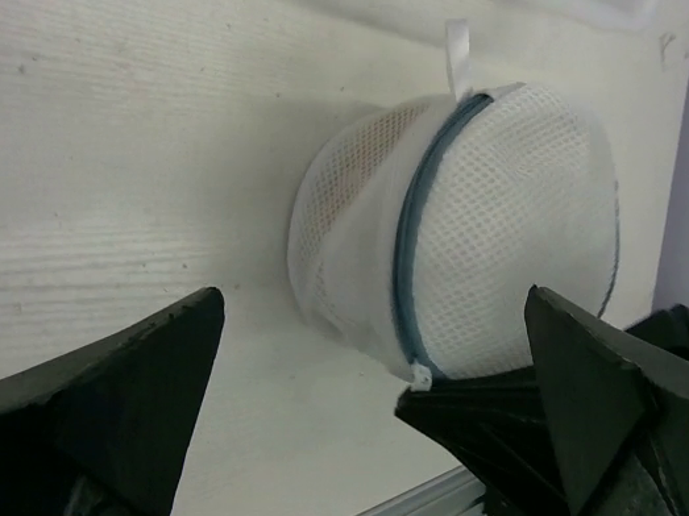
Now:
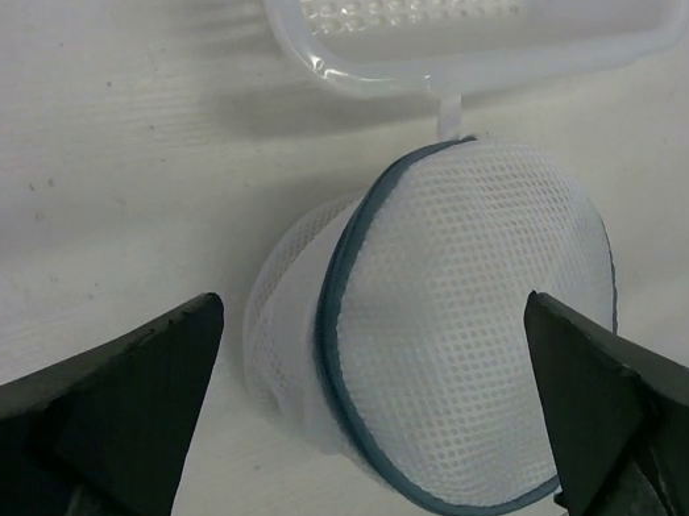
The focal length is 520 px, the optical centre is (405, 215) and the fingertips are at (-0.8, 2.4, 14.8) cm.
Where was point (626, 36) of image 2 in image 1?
[609, 8]
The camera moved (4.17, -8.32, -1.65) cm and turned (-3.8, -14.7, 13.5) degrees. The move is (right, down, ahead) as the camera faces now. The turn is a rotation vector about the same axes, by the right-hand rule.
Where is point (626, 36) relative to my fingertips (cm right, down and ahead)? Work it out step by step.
Match in image 1: (609, 8)
Lens distortion: small
Corrected for the turn = (609, 8) rotated by (3.8, 14.7, -13.5) degrees = (721, -133)
Parallax in y = -133 - 36 = -169 px
Pixels from centre = -133 - 215 = -348 px
Depth = (focal length * move down - pixels from centre * move ahead) / parallax = (520 * (-8.32) - (-348) * (-1.65)) / (-169) = (-4326.4 - 574.2) / (-169) = -4900.6 / (-169) = 29.0 cm
Right of the camera ≈ 12.5 cm
Down from the camera ≈ -10.2 cm
Offset = (right, down, depth) - fingertips = (12.5, -10.2, 29.0) - (-0.8, 2.4, 14.8) = (13.3, -12.6, 14.2) cm
If I closed now, would that point be between the fingertips? no
